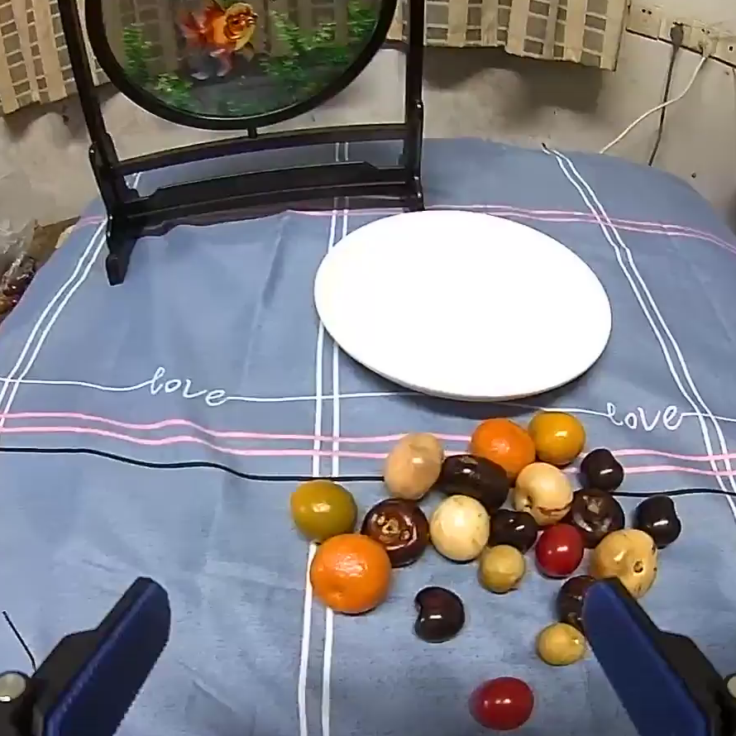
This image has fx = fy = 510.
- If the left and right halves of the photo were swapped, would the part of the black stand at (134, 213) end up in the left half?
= no
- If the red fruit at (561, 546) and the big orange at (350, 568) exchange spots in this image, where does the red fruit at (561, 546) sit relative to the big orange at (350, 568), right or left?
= left
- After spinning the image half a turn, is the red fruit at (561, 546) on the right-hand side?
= no
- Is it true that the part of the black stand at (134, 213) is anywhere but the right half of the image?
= yes
